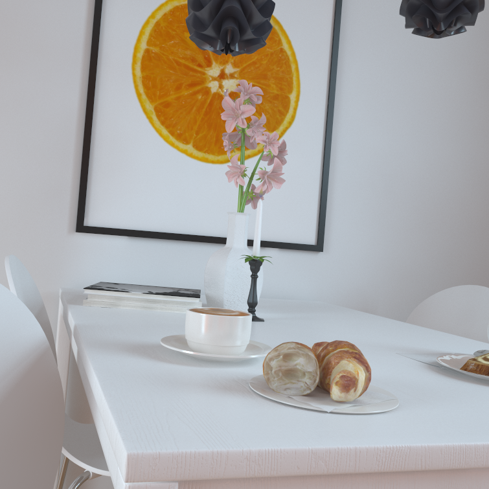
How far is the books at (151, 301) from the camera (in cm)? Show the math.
Edges: (86, 298), (201, 305)
Physical size ~ 27.5 cm
Size in pixels = sqrt((201 - 86)**2 + (305 - 298)**2) = 115 px
Focal length ~ 570 px
Depth = focal length * physical size / size in pixels = 570 * 27.5 / 115 = 136.3 cm
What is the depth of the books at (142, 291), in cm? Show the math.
Edges: (85, 287), (200, 296)
Physical size ~ 27.3 cm
Size in pixels = sqrt((200 - 85)**2 + (296 - 287)**2) = 115 px
Depth = focal length * physical size / size in pixels = 570 * 27.3 / 115 = 135.3 cm
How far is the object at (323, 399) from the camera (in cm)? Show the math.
Edges: (252, 389), (398, 403)
Physical size ~ 16.8 cm
Size in pixels = sqrt((398 - 252)**2 + (403 - 389)**2) = 147 px
Depth = focal length * physical size / size in pixels = 570 * 16.8 / 147 = 65.1 cm
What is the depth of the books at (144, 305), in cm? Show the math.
Edges: (83, 300), (188, 308)
Physical size ~ 25.1 cm
Size in pixels = sqrt((188 - 83)**2 + (308 - 300)**2) = 105 px
Depth = focal length * physical size / size in pixels = 570 * 25.1 / 105 = 136.3 cm
